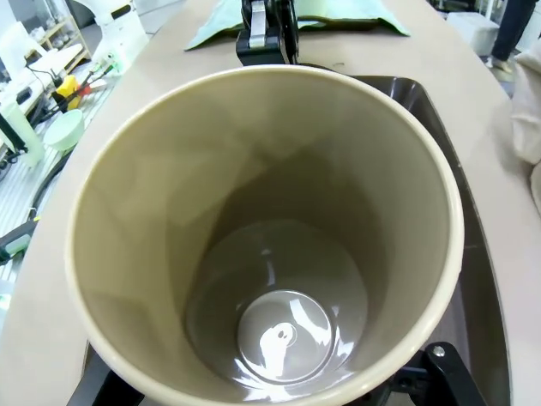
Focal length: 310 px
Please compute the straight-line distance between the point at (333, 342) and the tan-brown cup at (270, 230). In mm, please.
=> 66 millimeters
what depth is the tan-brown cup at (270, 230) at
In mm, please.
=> 161 millimeters
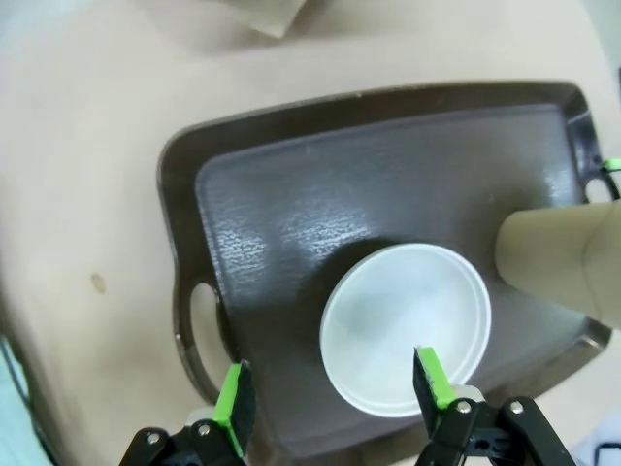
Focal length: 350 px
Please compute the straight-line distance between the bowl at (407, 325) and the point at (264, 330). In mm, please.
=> 97 millimeters
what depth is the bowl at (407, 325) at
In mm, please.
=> 227 millimeters
